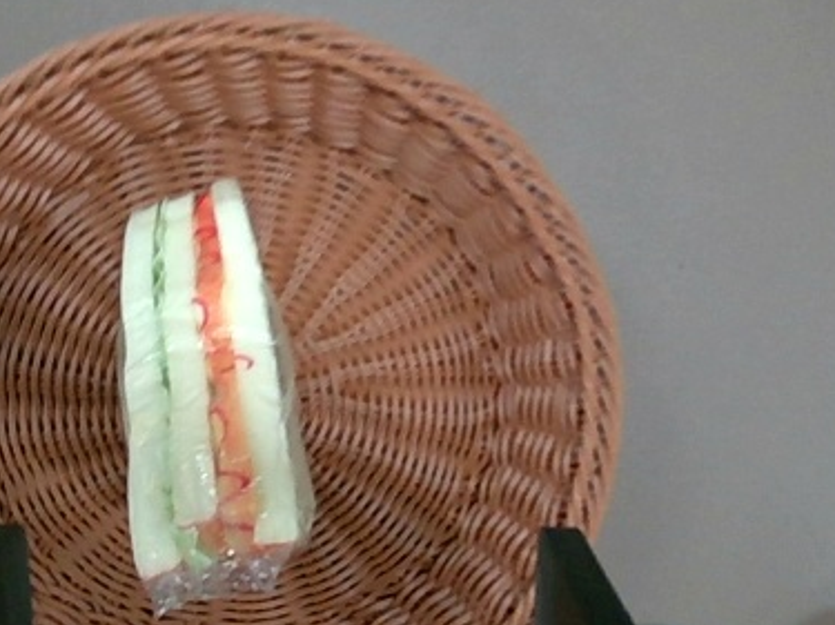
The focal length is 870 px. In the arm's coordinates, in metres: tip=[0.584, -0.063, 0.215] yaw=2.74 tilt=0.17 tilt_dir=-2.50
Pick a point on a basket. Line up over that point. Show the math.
Basket: at (437, 165)
Where the gripper would land: (283, 429)
Gap right in the image: about 0.061 m
Gap up in the image: about 0.088 m
Image right, in the arm's axes = (cos(yaw), sin(yaw)) = (cos(2.74), sin(2.74)) = (-0.920, 0.391)
Image up, in the arm's axes = (-sin(yaw), cos(yaw)) = (-0.391, -0.920)
Move = gap right * image right + gap up * image up = 0.061 * (-0.920, 0.391) + 0.088 * (-0.391, -0.920) = (-0.091, -0.057) m
New position = tip + move = (0.584, -0.063) + (-0.091, -0.057) = (0.493, -0.120) m
Length of the move = sqrt((-0.091)^2 + (-0.057)^2) = 0.107 m
Lined up before the move (within 0.02 m)? 0.107 >= 0.02, so no
